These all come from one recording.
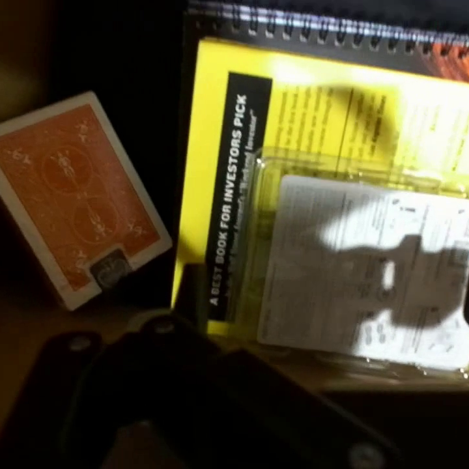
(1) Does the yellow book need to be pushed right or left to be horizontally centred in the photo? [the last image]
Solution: left
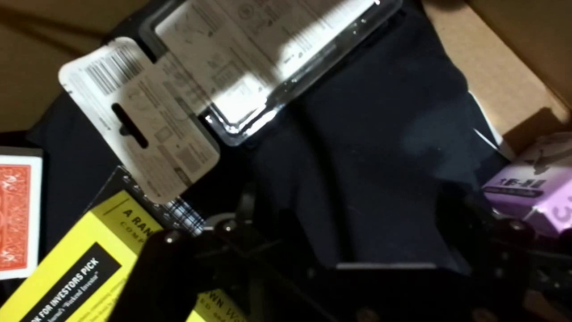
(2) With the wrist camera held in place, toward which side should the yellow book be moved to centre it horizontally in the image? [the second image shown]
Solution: right
